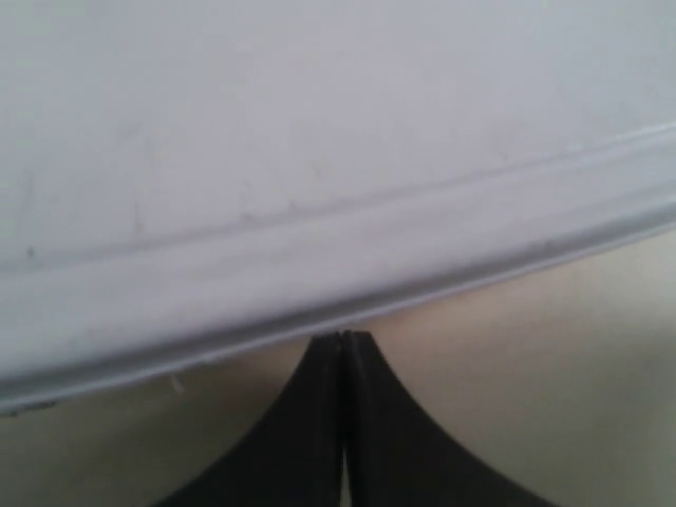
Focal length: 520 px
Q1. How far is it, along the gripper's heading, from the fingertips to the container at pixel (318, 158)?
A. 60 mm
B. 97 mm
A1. A. 60 mm

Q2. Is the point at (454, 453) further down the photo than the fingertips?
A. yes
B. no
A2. A. yes

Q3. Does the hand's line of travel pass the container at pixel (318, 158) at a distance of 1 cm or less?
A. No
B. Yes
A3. A. No

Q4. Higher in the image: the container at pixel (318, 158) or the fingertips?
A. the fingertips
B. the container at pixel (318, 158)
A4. B. the container at pixel (318, 158)

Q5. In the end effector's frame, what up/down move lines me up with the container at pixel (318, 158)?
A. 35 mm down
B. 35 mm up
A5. B. 35 mm up

